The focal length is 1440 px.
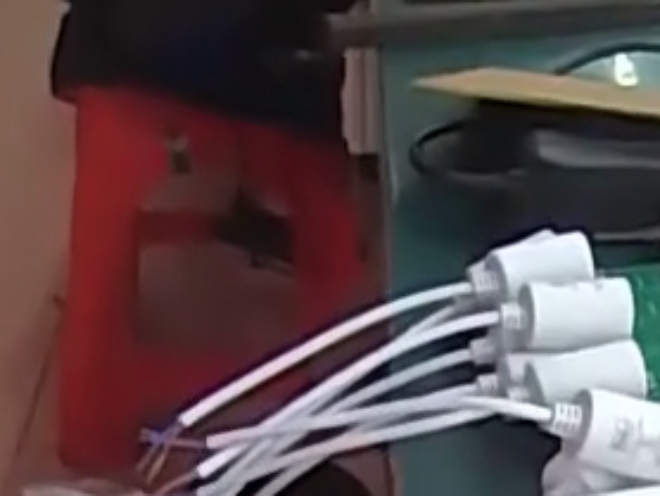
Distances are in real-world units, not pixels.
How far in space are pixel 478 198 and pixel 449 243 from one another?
0.048 metres

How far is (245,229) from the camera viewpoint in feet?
6.656

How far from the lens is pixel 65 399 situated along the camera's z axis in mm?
1928

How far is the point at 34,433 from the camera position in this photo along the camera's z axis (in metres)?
2.014

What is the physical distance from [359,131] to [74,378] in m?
0.880

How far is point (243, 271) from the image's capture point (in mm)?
2104

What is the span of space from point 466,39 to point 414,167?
0.241m

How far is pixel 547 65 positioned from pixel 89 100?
98.4 cm

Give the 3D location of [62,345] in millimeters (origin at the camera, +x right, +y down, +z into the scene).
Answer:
(-343, 126, 1888)

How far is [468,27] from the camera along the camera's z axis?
39.77 inches

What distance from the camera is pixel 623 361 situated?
57.3cm

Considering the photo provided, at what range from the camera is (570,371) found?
0.580 metres

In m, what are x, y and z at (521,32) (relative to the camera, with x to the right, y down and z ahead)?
(0.132, -0.149, 0.991)

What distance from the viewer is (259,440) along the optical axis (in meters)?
0.575

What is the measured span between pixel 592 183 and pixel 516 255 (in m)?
0.102

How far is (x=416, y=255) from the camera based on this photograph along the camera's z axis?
0.812 metres

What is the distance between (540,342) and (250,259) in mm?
1494

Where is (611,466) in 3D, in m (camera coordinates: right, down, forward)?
(0.103, 0.080, 0.516)
